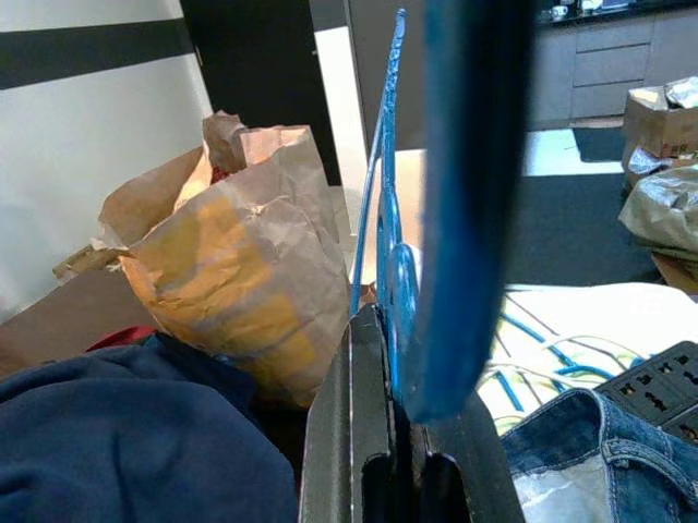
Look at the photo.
Looking at pixel (x=303, y=380) and pixel (x=53, y=477), the camera sits closer to pixel (x=53, y=477).
In the real scene, pixel (x=447, y=436) and pixel (x=156, y=183) are separated by 42.9 cm, point to point.
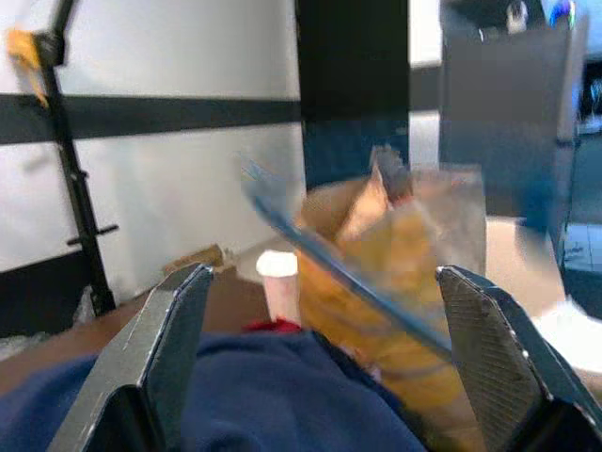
In the real scene, pixel (x=478, y=334) and pixel (x=457, y=293) are separated by 1.5 cm, point to point.
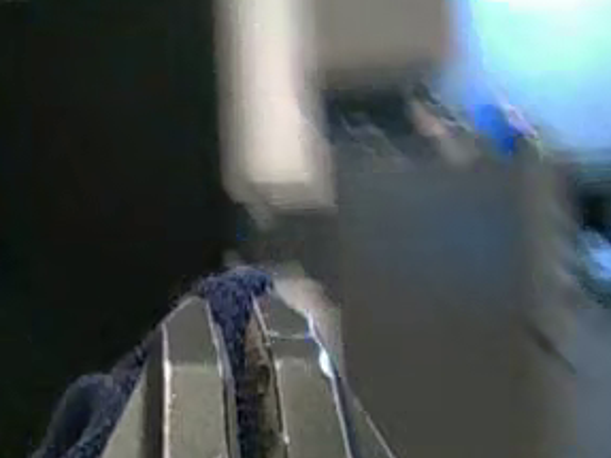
In the real scene, pixel (x=288, y=346) and pixel (x=207, y=339) are separated by 0.9 cm, point to point.
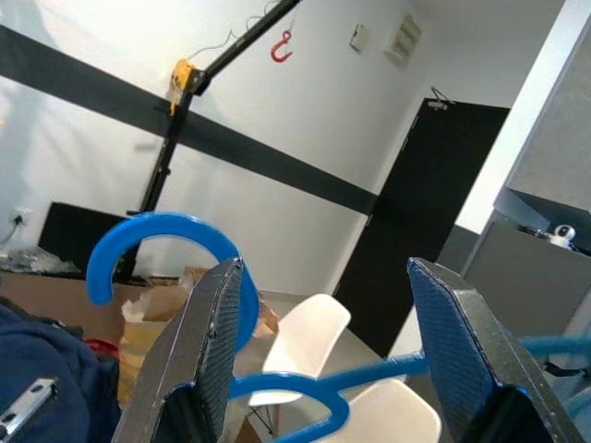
In the real scene, pixel (x=221, y=295) and pixel (x=186, y=416) are separated by 2.6 cm, point to point.
